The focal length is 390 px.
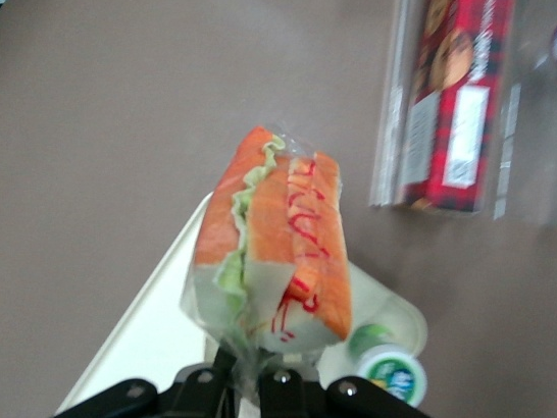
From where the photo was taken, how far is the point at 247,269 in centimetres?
11.9

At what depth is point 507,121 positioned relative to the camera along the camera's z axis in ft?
1.284

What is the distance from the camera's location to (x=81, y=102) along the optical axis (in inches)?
16.43

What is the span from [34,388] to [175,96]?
1.148 feet

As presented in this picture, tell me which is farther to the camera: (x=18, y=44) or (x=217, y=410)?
(x=18, y=44)

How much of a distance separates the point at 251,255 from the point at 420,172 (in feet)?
0.754

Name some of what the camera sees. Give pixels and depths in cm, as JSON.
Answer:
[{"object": "tray", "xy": [143, 342], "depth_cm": 41.3}, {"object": "sandwich", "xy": [271, 244], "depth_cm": 12.5}, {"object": "red biscuit box", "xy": [456, 87], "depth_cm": 28.8}]

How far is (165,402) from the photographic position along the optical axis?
10.3 centimetres

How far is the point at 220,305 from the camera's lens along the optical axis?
4.74 inches

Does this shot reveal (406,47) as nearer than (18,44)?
Yes

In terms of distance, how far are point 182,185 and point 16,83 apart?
0.696ft

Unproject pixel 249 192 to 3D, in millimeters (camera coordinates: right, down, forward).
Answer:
(-11, -6, 144)

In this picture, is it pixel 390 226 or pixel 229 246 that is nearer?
pixel 229 246

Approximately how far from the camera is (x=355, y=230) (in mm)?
403

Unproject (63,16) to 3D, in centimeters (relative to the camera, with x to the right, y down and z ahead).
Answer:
(-23.0, -20.6, 41.8)

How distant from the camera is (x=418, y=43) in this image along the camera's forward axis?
1.230 feet

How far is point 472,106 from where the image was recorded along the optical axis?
288mm

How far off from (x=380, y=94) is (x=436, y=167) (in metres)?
0.142
